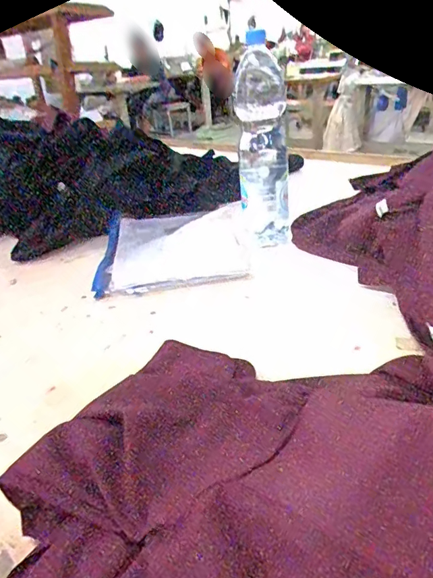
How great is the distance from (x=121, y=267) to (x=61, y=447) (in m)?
0.43

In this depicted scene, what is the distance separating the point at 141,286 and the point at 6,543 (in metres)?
0.40

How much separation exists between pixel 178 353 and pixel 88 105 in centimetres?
181.2

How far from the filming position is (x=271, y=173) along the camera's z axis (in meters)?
0.78

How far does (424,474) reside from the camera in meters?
0.35

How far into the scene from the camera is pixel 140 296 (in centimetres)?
68.9

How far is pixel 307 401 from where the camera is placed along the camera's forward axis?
16.39 inches

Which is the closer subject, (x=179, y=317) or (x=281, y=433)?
(x=281, y=433)

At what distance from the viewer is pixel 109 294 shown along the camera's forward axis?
70.2 cm

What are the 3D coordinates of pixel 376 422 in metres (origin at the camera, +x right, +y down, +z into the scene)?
(0.133, 0.111, 0.386)

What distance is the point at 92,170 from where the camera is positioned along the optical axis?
0.93 m

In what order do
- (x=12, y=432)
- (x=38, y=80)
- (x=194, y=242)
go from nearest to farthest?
(x=12, y=432) → (x=194, y=242) → (x=38, y=80)

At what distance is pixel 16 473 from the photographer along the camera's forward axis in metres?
0.36

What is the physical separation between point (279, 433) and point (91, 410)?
0.16 metres

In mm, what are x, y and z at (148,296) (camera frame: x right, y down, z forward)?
(-101, 11, 688)

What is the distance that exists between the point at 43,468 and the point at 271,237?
0.58 m

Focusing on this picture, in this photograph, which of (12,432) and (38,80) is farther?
(38,80)

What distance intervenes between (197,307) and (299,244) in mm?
249

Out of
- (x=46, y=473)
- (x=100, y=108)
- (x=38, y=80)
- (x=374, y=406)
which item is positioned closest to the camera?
(x=46, y=473)

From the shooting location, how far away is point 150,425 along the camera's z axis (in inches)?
14.87

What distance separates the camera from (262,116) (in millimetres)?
726

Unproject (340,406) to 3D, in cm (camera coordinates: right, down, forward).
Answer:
(10.9, 10.3, 40.7)

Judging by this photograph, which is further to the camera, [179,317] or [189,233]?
[189,233]
